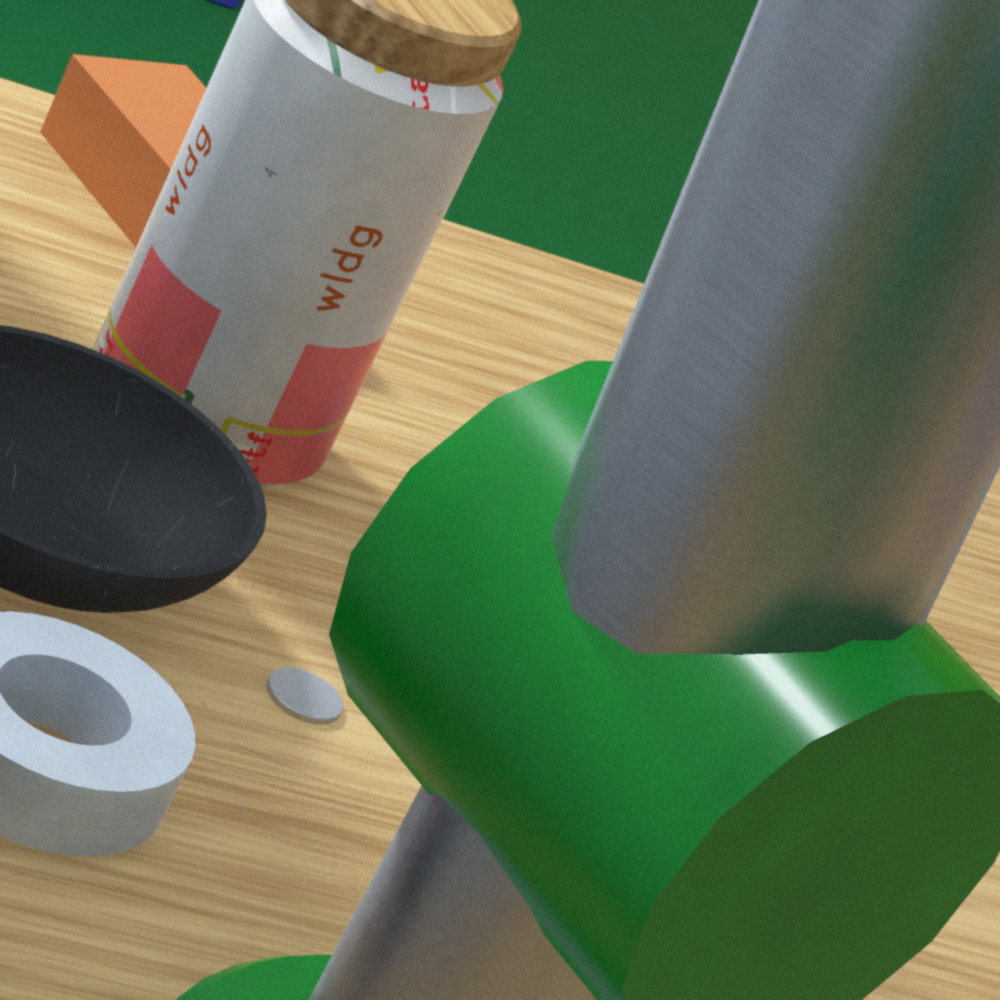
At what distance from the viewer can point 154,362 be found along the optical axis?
0.979m

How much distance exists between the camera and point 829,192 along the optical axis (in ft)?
1.963

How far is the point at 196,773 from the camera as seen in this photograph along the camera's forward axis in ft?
2.888

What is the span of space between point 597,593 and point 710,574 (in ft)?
0.080

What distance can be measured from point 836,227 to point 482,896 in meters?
0.153

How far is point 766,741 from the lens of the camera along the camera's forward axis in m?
0.633

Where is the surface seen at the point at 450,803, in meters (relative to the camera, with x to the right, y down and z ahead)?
(-0.009, 0.056, 0.688)

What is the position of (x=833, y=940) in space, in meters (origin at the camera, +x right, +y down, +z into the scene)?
(0.060, 0.080, 0.679)

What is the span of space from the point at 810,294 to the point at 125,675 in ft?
0.977

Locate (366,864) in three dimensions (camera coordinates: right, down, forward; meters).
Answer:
(-0.031, 0.085, 0.879)

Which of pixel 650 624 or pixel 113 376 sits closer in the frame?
pixel 650 624

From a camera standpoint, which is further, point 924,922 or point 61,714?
point 61,714

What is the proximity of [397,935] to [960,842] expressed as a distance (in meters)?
0.106

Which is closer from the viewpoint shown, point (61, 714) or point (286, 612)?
point (61, 714)

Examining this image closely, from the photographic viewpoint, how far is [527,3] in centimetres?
335.6

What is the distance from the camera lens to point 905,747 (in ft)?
2.130

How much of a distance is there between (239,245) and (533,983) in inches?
12.69

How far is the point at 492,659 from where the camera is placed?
66.5cm

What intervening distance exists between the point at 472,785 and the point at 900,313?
0.414 ft

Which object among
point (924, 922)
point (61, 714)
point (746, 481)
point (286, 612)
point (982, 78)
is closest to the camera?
point (982, 78)

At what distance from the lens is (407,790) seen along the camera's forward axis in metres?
0.913

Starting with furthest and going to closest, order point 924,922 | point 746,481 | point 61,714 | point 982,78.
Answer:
point 61,714
point 924,922
point 746,481
point 982,78

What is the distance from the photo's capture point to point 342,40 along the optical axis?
932 mm
